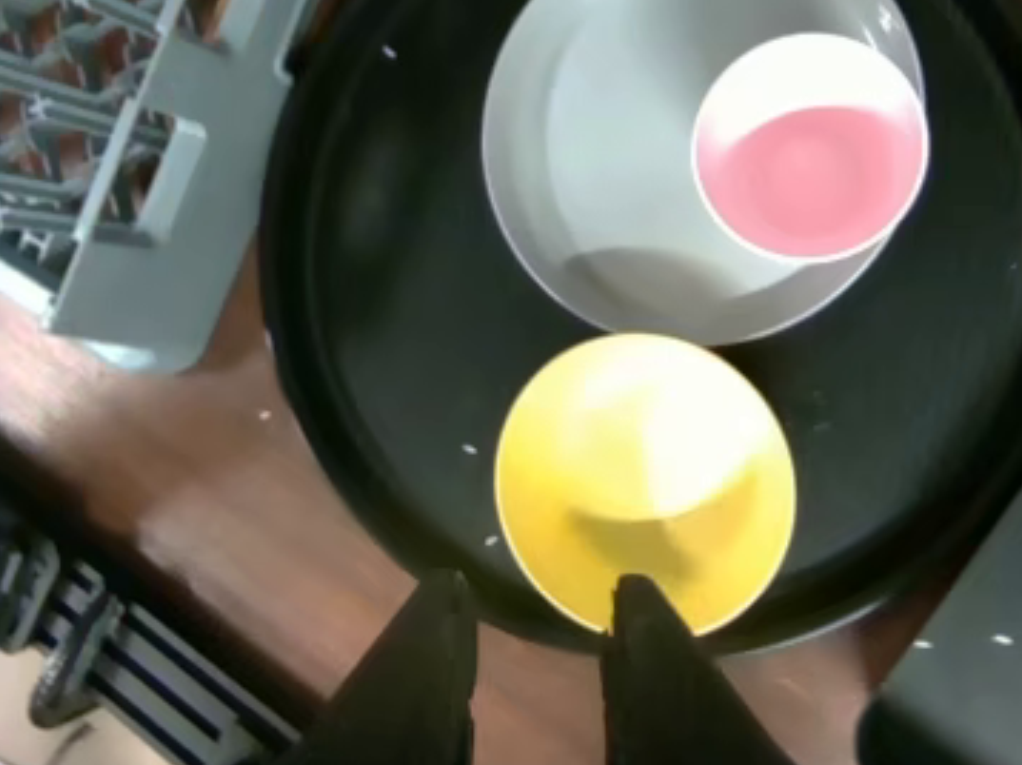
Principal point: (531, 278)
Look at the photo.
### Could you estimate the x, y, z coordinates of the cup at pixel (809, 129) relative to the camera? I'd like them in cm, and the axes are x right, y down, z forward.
(9.5, -5.2, 31.6)

